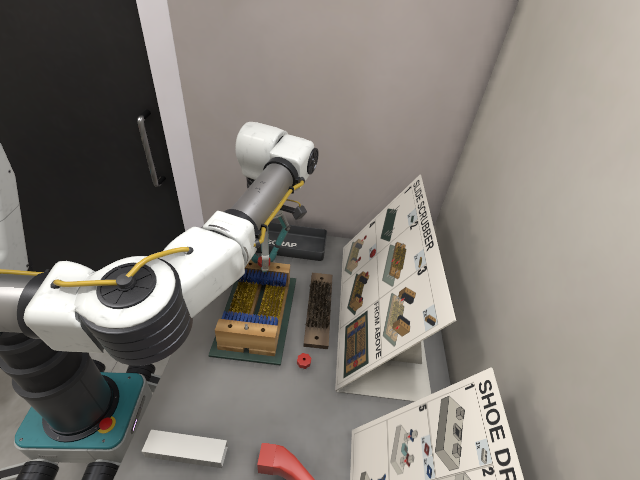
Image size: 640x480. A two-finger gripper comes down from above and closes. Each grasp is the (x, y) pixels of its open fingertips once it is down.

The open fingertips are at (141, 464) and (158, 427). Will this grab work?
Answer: No

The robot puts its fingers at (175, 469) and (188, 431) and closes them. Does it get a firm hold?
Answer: Yes

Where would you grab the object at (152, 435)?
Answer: [[180, 469], [192, 432]]

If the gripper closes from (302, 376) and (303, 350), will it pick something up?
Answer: No

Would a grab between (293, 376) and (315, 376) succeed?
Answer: No

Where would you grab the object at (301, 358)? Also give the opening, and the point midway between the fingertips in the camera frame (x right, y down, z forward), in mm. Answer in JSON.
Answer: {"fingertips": [[291, 362], [315, 364]], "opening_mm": 50, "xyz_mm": [-34, 256, 746]}

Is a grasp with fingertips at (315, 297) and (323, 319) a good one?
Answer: No

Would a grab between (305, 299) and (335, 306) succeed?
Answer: Yes

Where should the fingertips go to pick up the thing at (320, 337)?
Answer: [[304, 304], [333, 307]]

